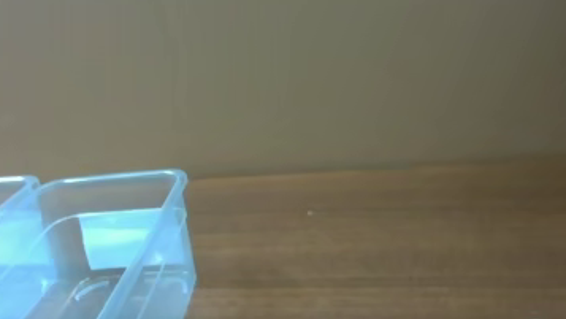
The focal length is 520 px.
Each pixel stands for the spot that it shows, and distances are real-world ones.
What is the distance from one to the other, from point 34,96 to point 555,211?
0.604 metres

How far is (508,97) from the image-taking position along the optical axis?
573 mm

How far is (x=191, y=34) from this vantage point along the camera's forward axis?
1.930 ft

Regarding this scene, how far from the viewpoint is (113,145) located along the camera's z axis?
0.661 m

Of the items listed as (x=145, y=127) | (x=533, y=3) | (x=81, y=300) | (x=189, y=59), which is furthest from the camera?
(x=145, y=127)

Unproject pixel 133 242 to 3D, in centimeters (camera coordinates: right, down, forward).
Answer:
(-13.1, 7.3, 45.4)

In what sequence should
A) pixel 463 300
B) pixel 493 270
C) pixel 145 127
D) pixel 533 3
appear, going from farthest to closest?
pixel 145 127 → pixel 533 3 → pixel 493 270 → pixel 463 300

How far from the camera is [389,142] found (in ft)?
2.010

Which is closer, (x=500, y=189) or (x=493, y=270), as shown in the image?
(x=493, y=270)

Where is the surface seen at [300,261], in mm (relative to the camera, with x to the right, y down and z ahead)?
(16, 91, 457)

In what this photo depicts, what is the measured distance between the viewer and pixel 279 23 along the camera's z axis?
572mm

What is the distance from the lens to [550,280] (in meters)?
0.389

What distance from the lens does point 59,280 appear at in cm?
46.5

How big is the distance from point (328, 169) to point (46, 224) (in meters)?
0.326

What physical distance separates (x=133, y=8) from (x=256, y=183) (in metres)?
0.239

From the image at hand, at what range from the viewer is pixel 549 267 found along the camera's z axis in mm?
404

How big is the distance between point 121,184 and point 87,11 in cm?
26.1

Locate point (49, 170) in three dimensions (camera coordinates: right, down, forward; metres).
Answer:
(-0.307, 0.015, 0.690)

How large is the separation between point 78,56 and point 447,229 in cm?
45.8

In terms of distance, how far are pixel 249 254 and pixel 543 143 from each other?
36.9cm

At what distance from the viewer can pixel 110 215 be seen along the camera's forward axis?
44.5cm

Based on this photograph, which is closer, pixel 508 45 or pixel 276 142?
pixel 508 45

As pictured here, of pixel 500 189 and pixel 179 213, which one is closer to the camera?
pixel 179 213
